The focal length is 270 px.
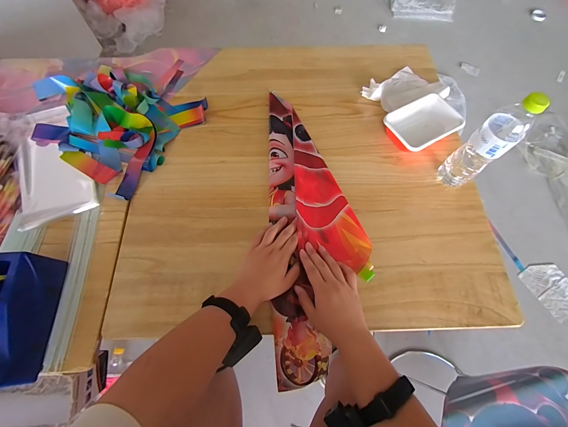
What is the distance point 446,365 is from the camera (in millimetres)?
893

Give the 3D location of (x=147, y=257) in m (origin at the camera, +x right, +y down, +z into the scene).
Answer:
(-0.283, 0.091, 0.551)

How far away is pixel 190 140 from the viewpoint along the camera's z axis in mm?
640

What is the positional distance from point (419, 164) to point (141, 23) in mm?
1848

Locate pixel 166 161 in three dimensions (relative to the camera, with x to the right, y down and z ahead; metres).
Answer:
(-0.272, -0.121, 0.618)

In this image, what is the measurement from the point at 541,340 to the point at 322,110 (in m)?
1.100

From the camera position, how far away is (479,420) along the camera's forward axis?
519 millimetres

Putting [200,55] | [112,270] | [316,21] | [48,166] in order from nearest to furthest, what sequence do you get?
[112,270] → [48,166] → [200,55] → [316,21]

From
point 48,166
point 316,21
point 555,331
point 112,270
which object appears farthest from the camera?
point 316,21

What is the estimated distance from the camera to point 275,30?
1.580 metres

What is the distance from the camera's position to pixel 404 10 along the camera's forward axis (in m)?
1.660

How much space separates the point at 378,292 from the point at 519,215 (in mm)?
1125

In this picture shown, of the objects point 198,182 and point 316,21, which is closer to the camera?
point 198,182

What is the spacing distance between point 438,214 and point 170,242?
1.926 ft

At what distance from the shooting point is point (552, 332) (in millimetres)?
945

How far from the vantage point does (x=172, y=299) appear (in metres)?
0.514

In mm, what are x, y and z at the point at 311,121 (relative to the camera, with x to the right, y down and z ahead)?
(68, -230, 664)

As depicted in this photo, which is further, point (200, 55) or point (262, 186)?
point (200, 55)

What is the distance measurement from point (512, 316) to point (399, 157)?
15.49 inches

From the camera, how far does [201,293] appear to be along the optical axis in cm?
51.5

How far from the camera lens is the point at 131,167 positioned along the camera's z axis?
612 millimetres

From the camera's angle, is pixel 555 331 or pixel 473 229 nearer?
pixel 473 229

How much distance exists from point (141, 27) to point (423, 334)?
219.4cm
